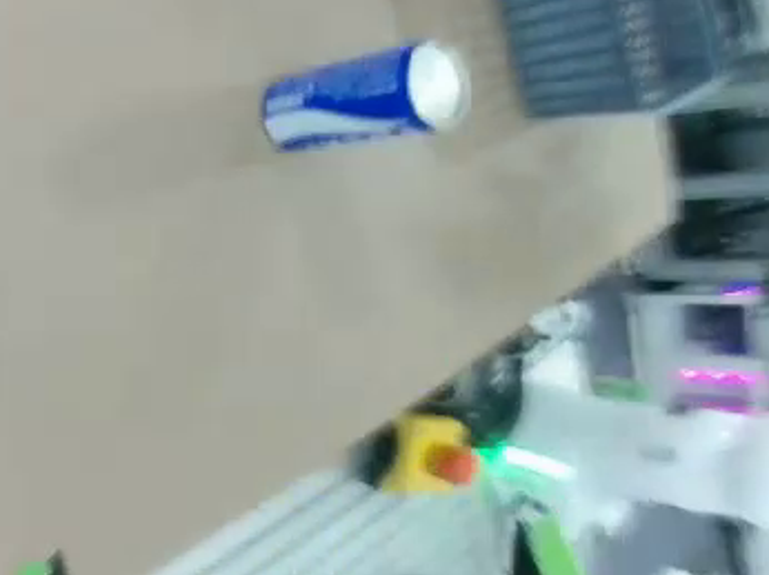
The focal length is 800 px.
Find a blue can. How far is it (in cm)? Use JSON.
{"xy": [403, 89], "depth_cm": 41.9}
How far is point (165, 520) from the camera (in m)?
0.49
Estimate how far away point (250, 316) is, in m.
0.52
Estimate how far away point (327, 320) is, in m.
0.56
